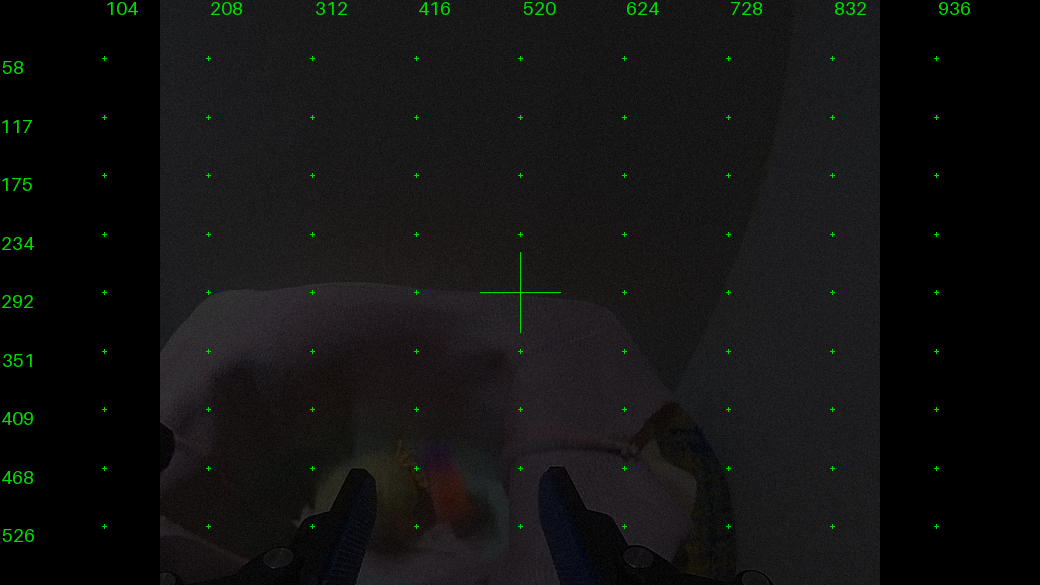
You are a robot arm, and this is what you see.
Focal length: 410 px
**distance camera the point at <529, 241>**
35.5 centimeters

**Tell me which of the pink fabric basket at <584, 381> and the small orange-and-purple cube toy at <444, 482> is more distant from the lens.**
The small orange-and-purple cube toy

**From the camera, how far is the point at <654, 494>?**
15.4 centimeters

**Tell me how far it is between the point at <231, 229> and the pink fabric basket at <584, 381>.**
34.5 centimeters

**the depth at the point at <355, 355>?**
23.8 centimeters

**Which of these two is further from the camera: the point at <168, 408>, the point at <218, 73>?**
The point at <218, 73>

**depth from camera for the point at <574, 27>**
24.7 centimeters

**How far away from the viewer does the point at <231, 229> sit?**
32.1 centimeters

